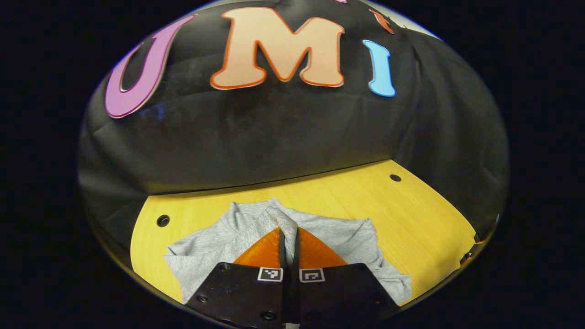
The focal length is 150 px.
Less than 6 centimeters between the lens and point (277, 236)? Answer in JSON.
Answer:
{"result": false}
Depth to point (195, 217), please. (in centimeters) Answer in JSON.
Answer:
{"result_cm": 30.9}
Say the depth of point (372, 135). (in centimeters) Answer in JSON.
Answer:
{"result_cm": 49.1}
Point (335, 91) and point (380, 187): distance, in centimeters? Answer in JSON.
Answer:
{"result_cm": 40.1}
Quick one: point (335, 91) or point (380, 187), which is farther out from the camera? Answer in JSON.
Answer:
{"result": "point (380, 187)"}
